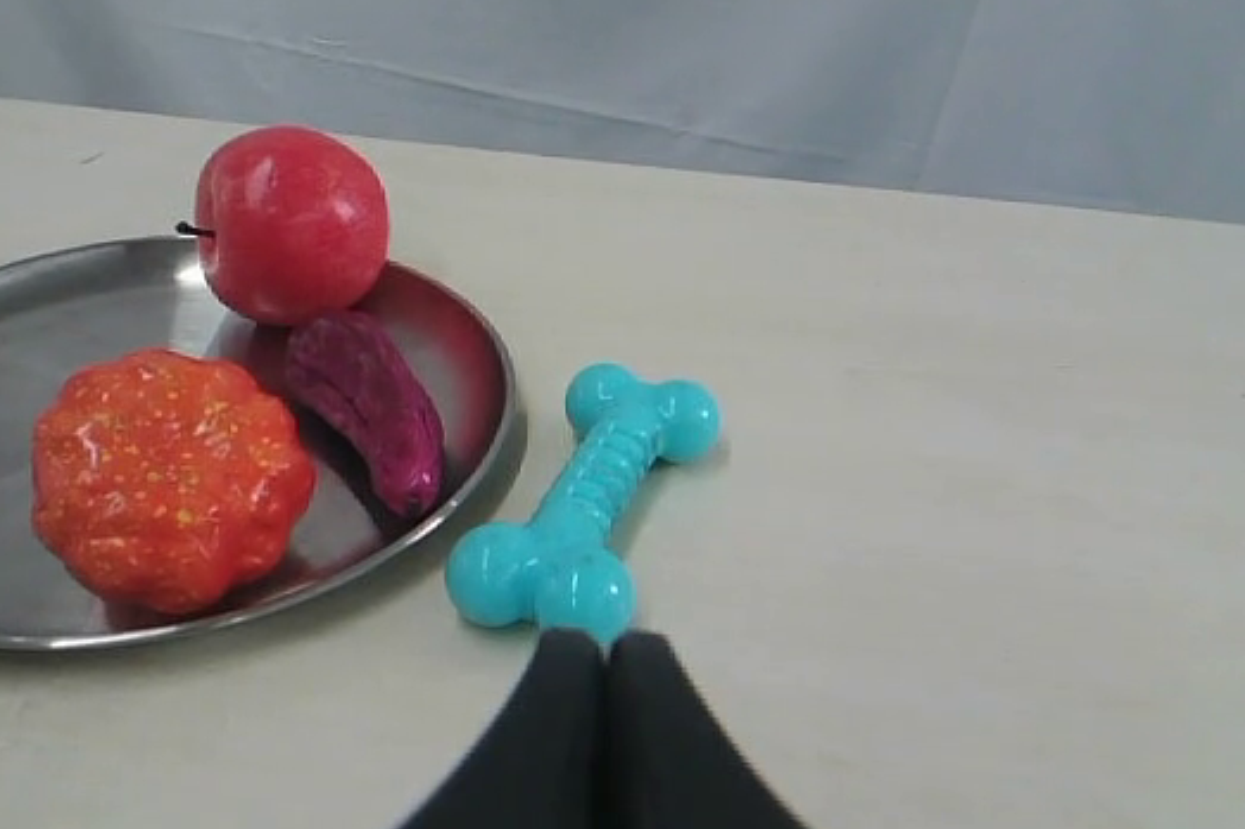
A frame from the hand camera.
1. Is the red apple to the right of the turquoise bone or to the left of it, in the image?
left
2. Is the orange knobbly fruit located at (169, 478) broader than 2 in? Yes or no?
yes
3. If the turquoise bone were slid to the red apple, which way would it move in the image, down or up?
up
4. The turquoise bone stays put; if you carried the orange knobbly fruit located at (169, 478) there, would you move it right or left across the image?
right
